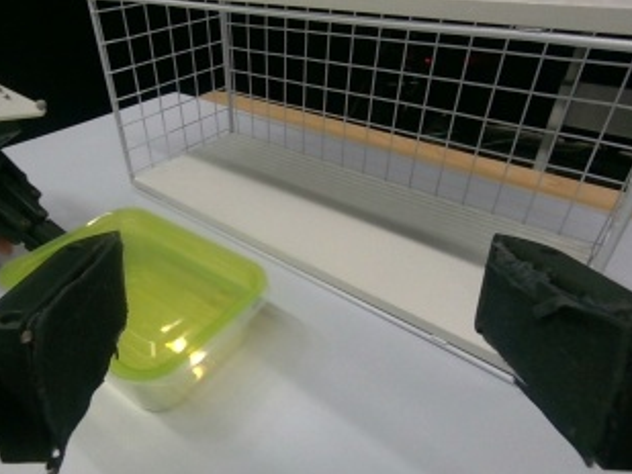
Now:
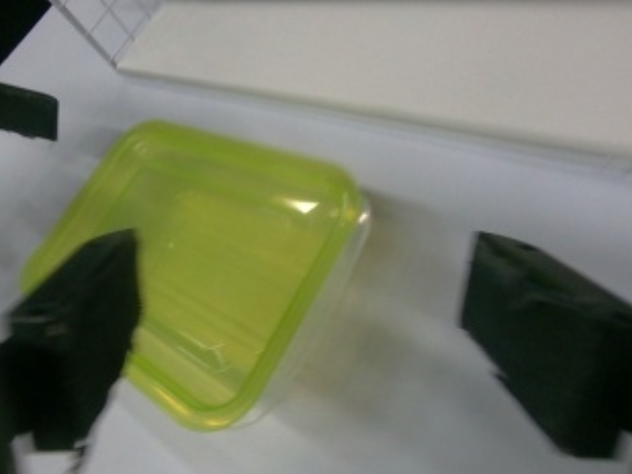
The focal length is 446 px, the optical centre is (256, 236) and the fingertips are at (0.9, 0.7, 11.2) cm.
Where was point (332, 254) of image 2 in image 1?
[239, 308]
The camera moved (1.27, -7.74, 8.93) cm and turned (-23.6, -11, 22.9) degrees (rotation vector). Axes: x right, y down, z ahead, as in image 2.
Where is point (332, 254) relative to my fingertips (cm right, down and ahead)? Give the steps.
Match in image 1: (239, 308)
Lens distortion: small
Corrected for the turn = (239, 308) rotated by (23.6, 11, -22.9) degrees = (317, 109)
Shift in y = 109 - 254 = -145 px
Pixels from centre = 109 - 236 = -127 px
Depth = (focal length × move down - pixels from centre × move ahead) / shift = (446 × (-7.74) - (-127) × 8.93) / (-145) = (-3452.04 - (-1134.11)) / (-145) = -2317.93 / (-145) = 16.0 cm
Right of the camera = (x - centre x) × depth / focal length = (332 - 256) × 16.0 / 446 = 2.7 cm
Down from the camera = (y - centre y) × depth / focal length = (254 - 236) × 16.0 / 446 = 0.6 cm
Offset = (right, down, depth) - fingertips = (2.7, 0.6, 16.0) - (0.9, 0.7, 11.2) = (1.8, -0.1, 4.8) cm
Would the fingertips close on that exact spot? no
